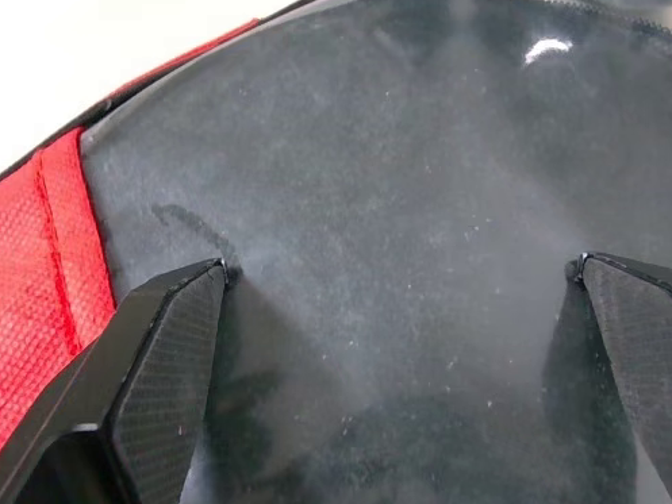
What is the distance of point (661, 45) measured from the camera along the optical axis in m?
0.129

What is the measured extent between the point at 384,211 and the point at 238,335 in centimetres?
3.8

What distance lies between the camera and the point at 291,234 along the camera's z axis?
0.110m

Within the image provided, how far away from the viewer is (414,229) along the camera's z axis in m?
0.110

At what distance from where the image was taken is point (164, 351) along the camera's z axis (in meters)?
0.074

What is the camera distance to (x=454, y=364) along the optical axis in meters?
0.099

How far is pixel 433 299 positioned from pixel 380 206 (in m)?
0.022

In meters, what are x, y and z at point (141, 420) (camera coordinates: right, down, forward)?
(-0.024, 0.021, 0.067)

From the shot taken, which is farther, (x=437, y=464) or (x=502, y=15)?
(x=502, y=15)

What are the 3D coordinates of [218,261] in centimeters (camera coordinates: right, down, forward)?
(-2.3, 0.2, 10.4)

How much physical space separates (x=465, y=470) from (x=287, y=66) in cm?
9.3

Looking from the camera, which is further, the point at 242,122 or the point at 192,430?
the point at 242,122

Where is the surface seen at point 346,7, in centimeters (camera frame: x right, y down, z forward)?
(0.3, -6.0, 12.9)

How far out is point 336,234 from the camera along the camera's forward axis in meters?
0.110

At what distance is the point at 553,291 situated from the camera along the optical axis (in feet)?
0.343

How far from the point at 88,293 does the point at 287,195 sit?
0.142 ft

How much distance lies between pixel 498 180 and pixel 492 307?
2.8 cm

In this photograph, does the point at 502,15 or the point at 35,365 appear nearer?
the point at 35,365

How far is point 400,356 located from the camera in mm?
100

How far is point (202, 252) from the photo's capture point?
0.107 m

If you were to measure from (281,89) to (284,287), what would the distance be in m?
0.046
